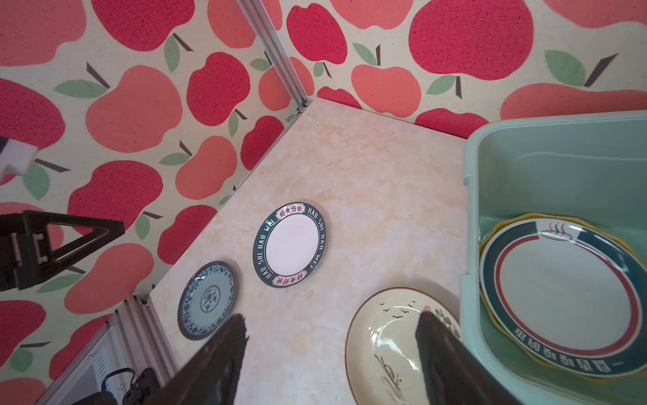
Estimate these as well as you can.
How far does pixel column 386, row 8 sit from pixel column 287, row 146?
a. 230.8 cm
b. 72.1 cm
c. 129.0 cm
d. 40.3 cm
d
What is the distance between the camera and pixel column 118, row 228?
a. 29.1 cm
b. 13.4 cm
a
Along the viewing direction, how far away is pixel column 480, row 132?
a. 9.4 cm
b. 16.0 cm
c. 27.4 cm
c
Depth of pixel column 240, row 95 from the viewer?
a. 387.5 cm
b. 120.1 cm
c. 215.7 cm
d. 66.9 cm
d
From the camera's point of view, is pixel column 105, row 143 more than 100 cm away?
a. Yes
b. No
b
